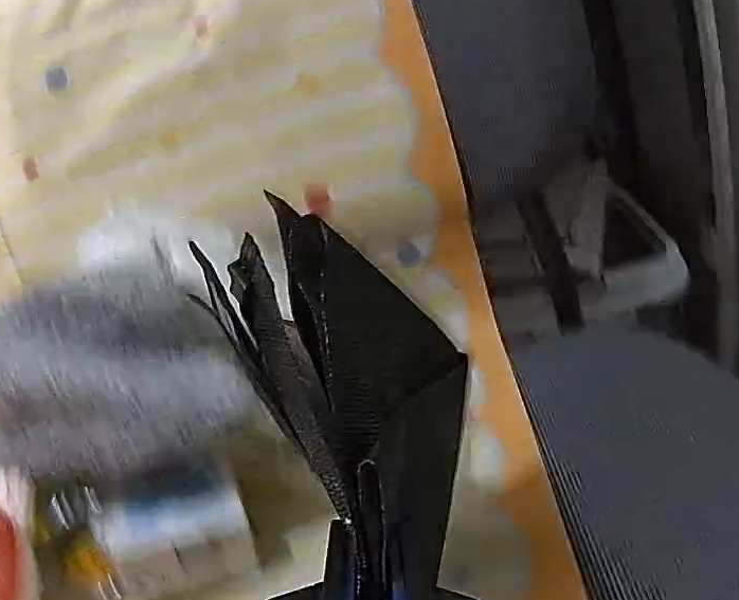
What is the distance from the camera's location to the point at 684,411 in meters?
0.292

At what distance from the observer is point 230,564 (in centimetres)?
28.0

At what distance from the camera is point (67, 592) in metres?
0.295

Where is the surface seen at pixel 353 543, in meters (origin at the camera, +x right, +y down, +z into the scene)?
(-0.003, 0.041, 0.104)

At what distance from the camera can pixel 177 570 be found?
27.2 cm

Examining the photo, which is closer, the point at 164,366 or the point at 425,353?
the point at 425,353

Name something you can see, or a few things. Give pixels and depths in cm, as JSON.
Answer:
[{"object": "black trash bag", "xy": [361, 348], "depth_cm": 12.1}, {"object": "small box", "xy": [172, 526], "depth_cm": 27.5}]

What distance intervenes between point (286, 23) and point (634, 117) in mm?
627

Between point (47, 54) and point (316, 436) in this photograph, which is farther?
point (47, 54)

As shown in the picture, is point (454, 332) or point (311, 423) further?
point (454, 332)

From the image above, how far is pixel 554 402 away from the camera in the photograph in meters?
0.335

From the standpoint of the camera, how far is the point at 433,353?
5.01 inches

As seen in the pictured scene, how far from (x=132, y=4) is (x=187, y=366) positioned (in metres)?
0.243

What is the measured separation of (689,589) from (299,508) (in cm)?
19.5

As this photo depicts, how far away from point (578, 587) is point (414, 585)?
16.9 centimetres

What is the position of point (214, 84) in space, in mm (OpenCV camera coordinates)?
(-93, -133, 374)

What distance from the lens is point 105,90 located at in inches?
14.70

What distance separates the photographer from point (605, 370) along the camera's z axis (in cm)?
34.2
